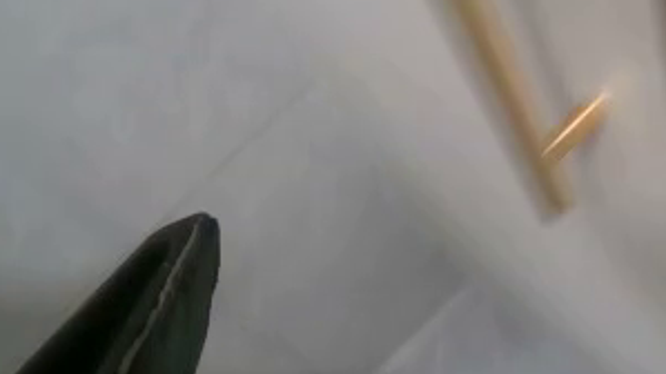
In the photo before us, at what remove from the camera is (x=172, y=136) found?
0.621 meters

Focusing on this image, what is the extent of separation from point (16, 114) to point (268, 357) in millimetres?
371

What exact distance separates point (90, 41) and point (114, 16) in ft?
0.080

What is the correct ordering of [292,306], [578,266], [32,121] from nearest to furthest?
[578,266] < [32,121] < [292,306]

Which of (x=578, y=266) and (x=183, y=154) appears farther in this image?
(x=183, y=154)

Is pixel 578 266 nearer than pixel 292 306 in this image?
Yes

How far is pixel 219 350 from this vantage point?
77.5 centimetres

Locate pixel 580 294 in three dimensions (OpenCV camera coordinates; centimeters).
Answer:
(16.0, 7.0, 45.3)

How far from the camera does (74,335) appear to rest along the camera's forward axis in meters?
0.094

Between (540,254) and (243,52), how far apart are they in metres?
0.294

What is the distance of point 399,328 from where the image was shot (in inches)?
34.76

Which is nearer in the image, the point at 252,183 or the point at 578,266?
the point at 578,266

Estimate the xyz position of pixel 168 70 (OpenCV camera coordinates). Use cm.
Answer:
(-12.1, -8.7, 59.2)

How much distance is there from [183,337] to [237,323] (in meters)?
0.665

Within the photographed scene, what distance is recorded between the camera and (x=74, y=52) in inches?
21.83

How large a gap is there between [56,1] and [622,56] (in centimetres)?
43.7

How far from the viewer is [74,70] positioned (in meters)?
0.561

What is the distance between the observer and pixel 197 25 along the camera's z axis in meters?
0.586

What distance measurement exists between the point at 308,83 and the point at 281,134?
0.168ft

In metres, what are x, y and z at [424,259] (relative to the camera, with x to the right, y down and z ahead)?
(0.107, 0.085, 0.846)

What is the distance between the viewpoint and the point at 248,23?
604mm

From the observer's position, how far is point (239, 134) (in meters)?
0.649

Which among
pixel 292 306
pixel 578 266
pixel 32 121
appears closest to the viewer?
pixel 578 266
